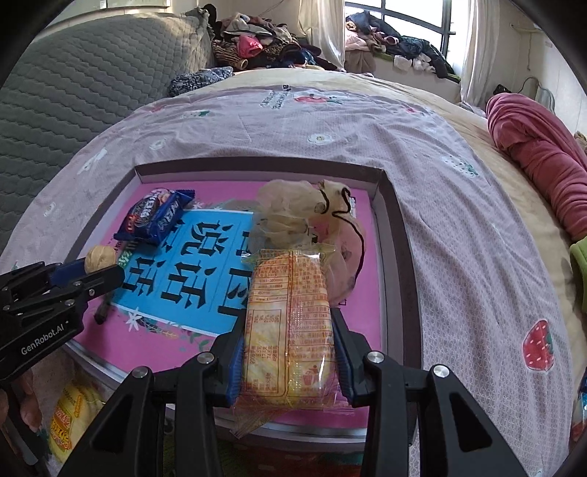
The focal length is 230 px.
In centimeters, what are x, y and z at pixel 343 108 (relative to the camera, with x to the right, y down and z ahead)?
(10.8, -30.5, 38.3)

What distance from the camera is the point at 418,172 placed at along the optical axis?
24.0 centimetres

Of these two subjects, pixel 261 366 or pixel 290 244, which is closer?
pixel 261 366

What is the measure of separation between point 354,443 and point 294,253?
0.110 meters

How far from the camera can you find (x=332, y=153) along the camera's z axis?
25.6cm

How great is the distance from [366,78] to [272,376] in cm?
129.8

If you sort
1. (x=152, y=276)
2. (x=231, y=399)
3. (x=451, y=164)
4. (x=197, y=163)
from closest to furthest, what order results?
1. (x=231, y=399)
2. (x=152, y=276)
3. (x=197, y=163)
4. (x=451, y=164)

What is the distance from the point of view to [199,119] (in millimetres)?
360

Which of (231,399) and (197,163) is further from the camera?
(197,163)

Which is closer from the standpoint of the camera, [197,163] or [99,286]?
[99,286]

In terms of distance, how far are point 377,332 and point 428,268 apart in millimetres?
78

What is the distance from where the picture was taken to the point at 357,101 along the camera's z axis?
1.472ft

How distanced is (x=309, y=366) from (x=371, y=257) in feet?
0.370

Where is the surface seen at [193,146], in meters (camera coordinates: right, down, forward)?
(-0.142, -0.161, 0.278)

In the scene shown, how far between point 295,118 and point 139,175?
263 millimetres

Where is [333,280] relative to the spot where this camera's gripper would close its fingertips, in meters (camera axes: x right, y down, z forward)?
(0.025, -0.022, 0.008)

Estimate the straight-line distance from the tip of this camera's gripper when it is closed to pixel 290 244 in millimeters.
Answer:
45

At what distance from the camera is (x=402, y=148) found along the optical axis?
10.46 inches

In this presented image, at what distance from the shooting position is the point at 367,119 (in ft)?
1.117

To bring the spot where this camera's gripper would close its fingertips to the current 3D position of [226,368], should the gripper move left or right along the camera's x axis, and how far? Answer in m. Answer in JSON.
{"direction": "left", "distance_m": 0.024}

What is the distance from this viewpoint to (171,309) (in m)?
0.147

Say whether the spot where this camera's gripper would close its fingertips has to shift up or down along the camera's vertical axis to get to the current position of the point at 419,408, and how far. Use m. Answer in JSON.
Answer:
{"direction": "down", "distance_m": 0.020}

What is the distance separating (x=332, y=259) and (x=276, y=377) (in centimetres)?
7.7

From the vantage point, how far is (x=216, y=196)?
218 mm

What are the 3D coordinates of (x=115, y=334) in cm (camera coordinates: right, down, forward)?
(-14.2, 6.2, 13.2)

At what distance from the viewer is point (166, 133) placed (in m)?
0.330

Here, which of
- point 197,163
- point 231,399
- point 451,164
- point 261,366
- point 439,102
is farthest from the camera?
point 439,102
